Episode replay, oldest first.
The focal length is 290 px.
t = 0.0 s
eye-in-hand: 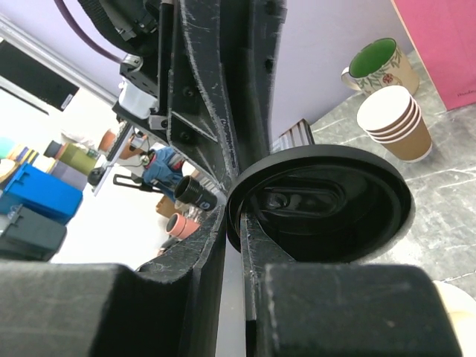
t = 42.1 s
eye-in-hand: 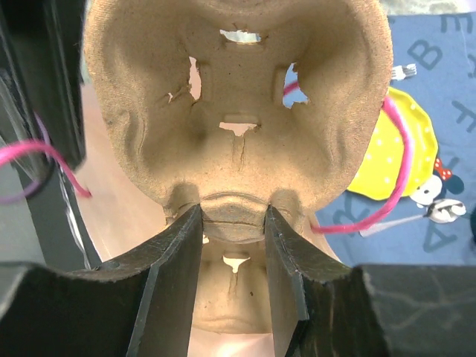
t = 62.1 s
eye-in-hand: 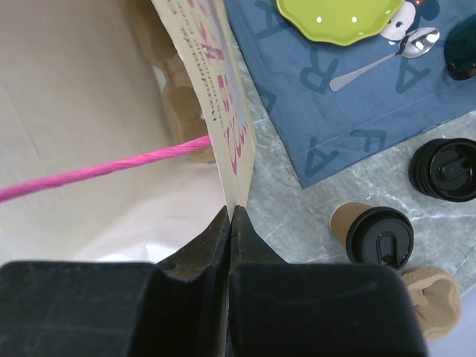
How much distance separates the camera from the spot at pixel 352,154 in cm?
44
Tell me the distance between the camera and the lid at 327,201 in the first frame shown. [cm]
16
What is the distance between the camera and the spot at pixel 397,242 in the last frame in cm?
36
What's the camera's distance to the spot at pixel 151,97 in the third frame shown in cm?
34
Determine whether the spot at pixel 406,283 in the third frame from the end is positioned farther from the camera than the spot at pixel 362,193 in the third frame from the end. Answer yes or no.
No.
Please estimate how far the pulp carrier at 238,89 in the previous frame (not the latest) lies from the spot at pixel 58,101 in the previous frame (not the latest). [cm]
8
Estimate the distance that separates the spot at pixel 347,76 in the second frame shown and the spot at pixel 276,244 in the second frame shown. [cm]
6
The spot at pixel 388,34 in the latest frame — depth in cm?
42
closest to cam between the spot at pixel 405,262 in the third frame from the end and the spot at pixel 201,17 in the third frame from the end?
spot at pixel 201,17 in the third frame from the end
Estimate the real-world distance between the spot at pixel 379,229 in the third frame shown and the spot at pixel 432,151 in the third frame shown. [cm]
15
